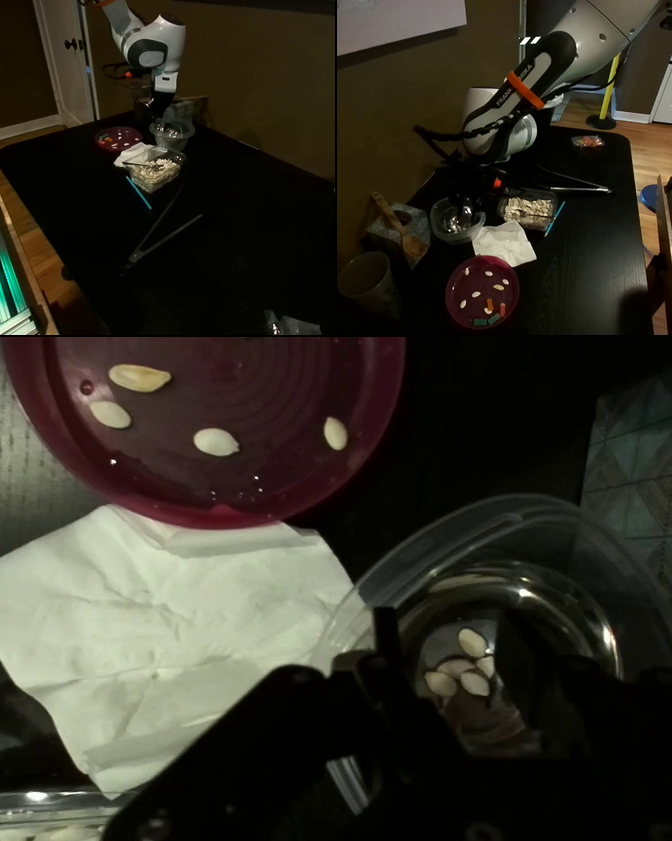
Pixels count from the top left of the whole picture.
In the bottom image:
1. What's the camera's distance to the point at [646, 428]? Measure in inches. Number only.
10.0
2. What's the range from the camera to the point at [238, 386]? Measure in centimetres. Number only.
26.6
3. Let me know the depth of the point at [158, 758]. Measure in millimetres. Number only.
251
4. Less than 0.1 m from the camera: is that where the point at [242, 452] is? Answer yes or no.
no
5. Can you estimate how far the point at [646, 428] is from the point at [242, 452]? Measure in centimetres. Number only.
20.6
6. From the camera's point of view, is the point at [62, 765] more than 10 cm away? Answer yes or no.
yes
